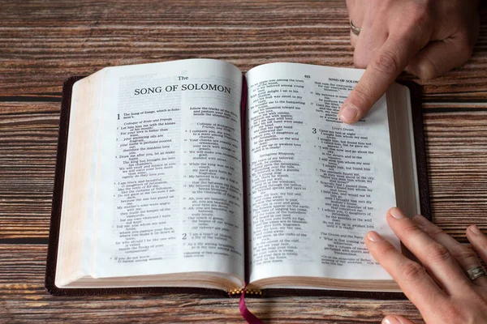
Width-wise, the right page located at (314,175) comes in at 11.6 centimeters.
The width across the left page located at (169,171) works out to 11.2 centimeters.
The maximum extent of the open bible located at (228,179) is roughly 29.2 centimeters.
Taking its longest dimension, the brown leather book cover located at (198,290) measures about 31.7 centimeters.
